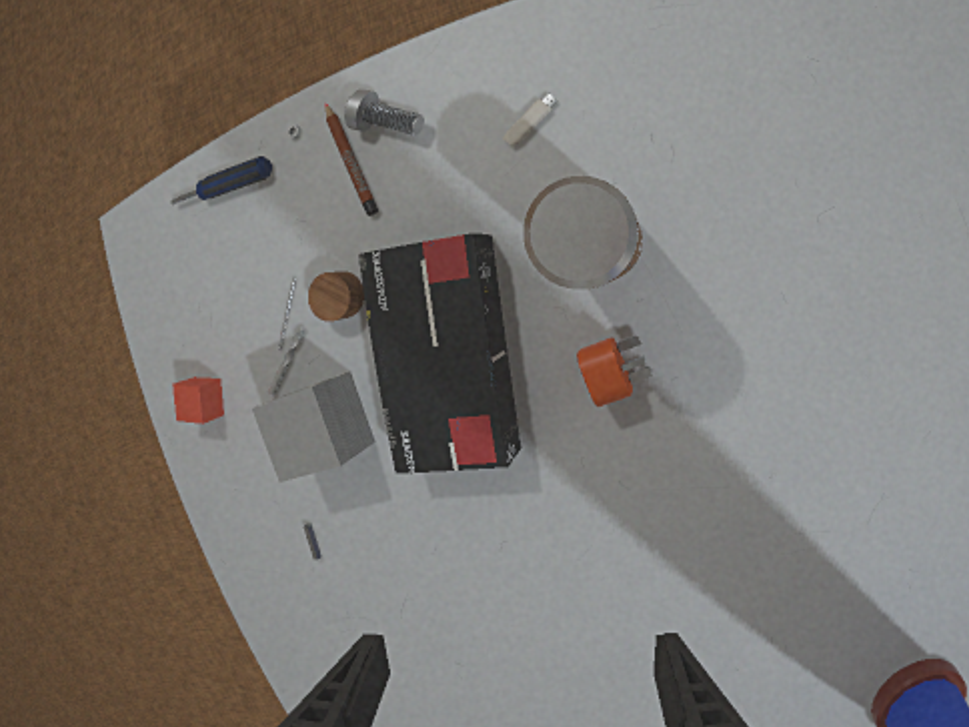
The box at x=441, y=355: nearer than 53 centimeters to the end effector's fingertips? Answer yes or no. yes
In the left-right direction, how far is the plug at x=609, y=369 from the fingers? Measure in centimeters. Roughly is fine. 4 centimeters to the right
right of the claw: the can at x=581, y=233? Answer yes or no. yes
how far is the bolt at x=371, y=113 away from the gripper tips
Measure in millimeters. about 377 millimeters
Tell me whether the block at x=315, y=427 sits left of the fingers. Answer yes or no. yes
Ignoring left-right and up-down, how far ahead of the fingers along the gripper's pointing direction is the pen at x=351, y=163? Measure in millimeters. about 316 millimeters
